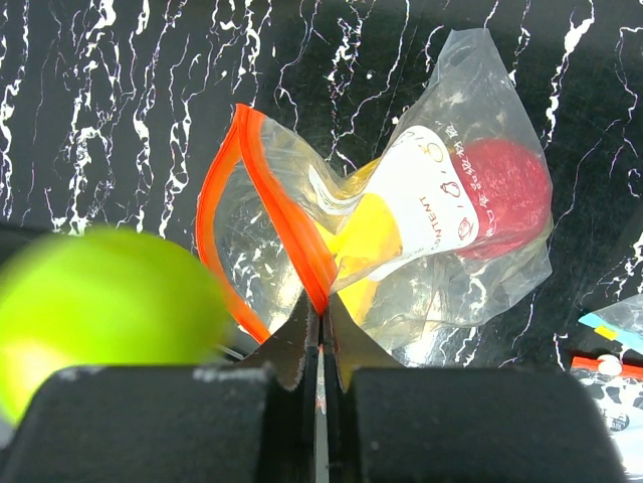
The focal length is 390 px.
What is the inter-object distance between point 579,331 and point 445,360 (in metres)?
0.116

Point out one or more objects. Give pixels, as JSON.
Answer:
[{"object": "orange-red zipper", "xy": [291, 216]}, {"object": "red apple", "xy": [507, 186]}, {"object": "clear bag", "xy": [442, 231]}]

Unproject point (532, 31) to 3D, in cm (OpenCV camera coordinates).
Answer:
(17.2, -17.7, 32.2)

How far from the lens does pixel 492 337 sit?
0.356 meters

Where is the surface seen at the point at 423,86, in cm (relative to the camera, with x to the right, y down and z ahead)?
(8.8, -14.3, 35.2)

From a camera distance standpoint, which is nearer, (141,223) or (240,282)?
(240,282)

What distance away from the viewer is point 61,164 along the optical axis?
1.614 feet

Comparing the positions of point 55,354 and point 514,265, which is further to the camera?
point 514,265

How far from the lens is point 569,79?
317mm

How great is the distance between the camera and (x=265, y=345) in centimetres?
9.2

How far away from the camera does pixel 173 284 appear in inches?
5.38

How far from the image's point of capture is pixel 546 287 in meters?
0.338

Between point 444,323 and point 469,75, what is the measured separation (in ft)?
0.719

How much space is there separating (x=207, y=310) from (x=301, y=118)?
28.6 centimetres

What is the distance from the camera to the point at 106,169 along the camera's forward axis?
47.1cm

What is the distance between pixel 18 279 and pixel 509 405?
0.479ft

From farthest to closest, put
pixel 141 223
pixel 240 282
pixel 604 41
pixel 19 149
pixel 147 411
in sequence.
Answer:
pixel 19 149, pixel 141 223, pixel 240 282, pixel 604 41, pixel 147 411

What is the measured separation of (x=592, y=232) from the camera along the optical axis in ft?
1.061
